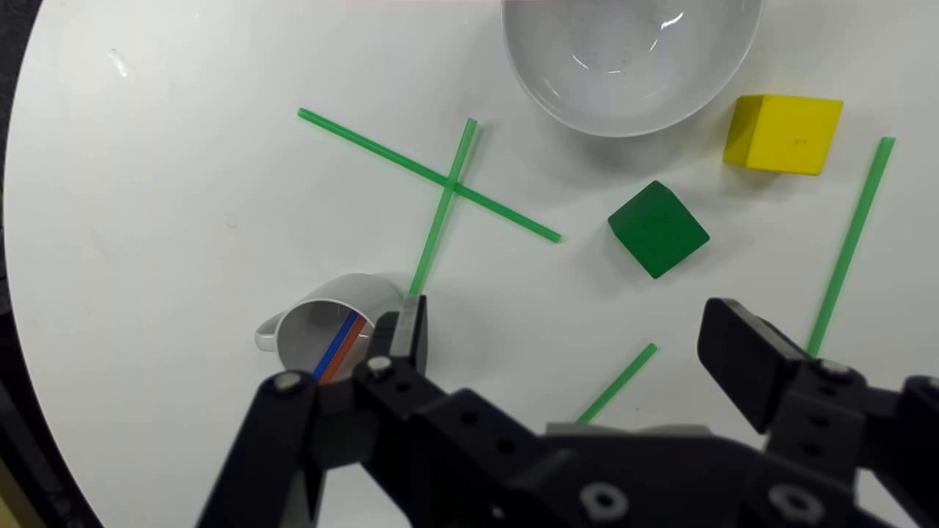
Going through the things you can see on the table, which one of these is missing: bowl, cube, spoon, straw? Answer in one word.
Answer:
Spoon
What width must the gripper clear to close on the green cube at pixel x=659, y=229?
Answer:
roughly 5.0 centimetres
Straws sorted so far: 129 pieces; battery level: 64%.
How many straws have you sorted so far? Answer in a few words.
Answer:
129 pieces
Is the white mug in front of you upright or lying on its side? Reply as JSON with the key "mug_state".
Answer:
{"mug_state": "lying on its side"}
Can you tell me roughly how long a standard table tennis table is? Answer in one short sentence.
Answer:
A standard table tennis table is about 2.74 metres long.
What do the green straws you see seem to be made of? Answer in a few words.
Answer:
Translucent green plastic
